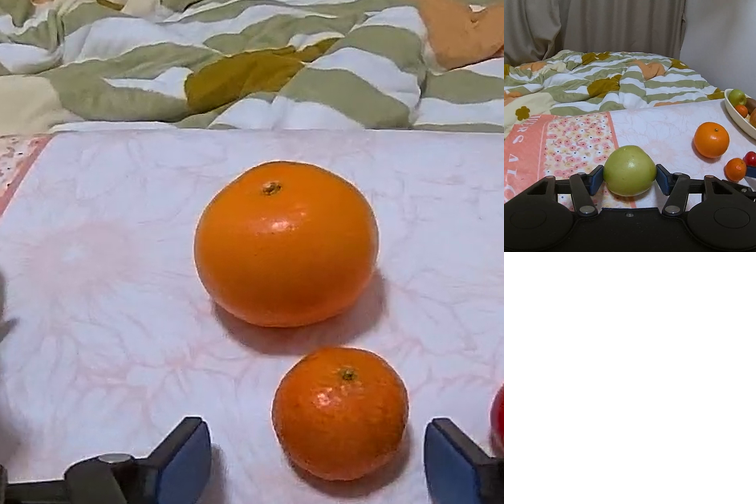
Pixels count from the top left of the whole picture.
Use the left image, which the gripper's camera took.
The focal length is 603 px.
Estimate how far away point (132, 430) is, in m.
0.172
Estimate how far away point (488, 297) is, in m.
0.208
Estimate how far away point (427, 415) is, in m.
0.175
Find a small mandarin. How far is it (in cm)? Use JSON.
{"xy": [340, 412], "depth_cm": 14.7}
